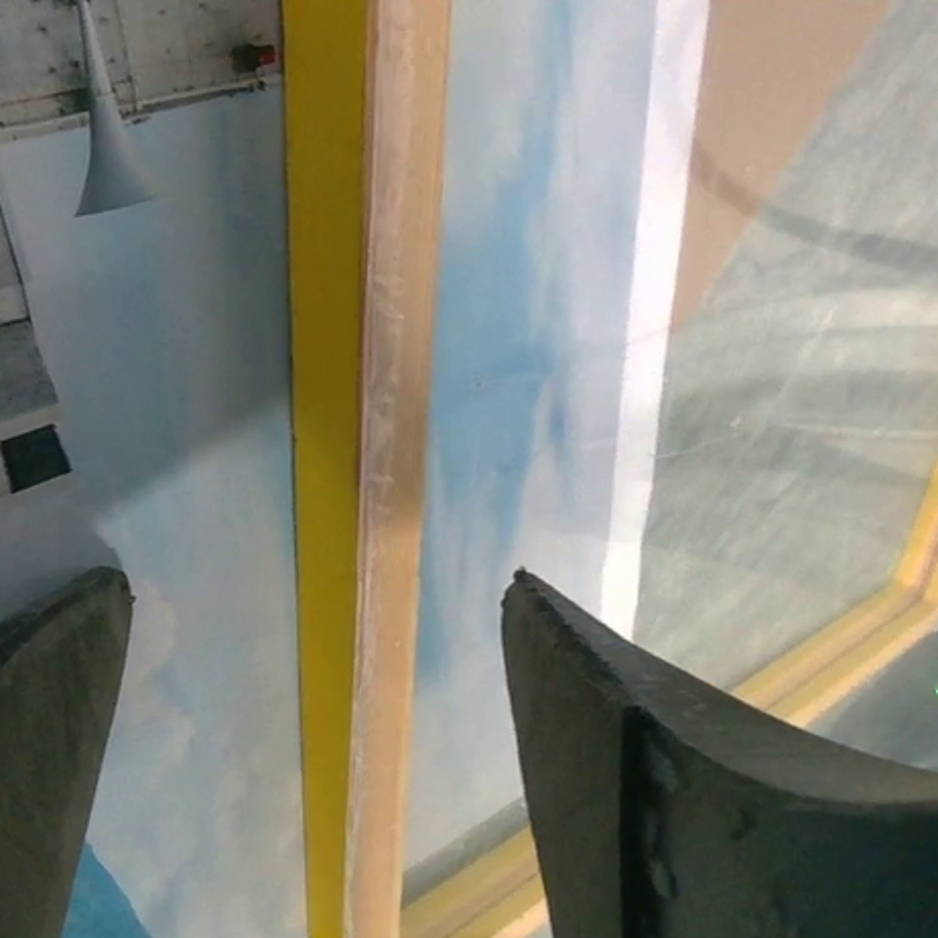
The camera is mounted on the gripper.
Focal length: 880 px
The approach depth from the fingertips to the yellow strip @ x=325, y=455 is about 2.0 centimeters.
